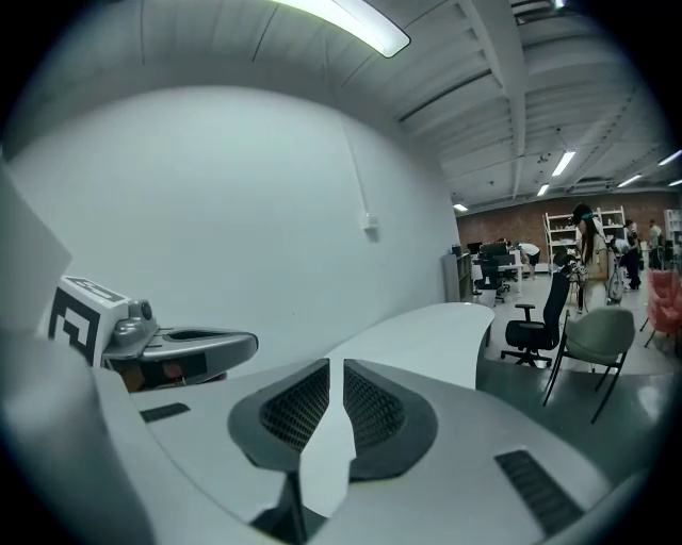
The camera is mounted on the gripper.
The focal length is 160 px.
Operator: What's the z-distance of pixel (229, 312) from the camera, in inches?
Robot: about 19.3 inches
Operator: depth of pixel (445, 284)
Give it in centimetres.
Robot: about 151.1 centimetres
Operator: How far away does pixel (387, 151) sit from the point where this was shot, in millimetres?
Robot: about 1042 millimetres
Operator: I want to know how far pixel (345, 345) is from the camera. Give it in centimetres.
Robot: about 72.1 centimetres
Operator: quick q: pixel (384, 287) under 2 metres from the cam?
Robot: yes
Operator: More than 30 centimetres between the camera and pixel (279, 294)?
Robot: yes
